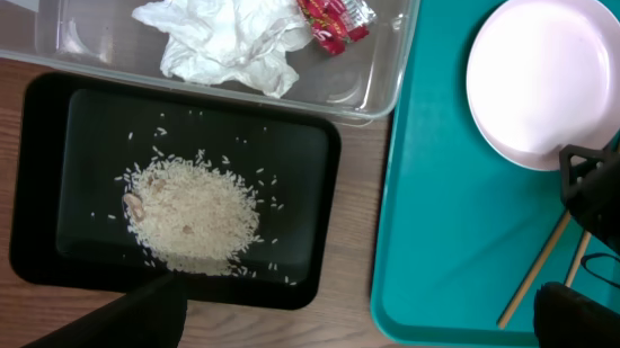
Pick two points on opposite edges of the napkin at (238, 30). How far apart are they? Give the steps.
Physical span ≈ 13.6 cm
Edges: (160, 30), (309, 30)
Apparent span = 309 - 160 = 149 px
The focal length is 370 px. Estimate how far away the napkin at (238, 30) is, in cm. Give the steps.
Depth = focal length × physical span / apparent span = 370 × 13.6 / 149 = 33.8 cm
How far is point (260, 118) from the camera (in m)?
0.366
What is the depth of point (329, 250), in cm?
39.0
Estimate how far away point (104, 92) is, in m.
0.347
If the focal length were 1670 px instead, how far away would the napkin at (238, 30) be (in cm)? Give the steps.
Depth = focal length × physical span / apparent span = 1670 × 13.6 / 149 = 152.4 cm
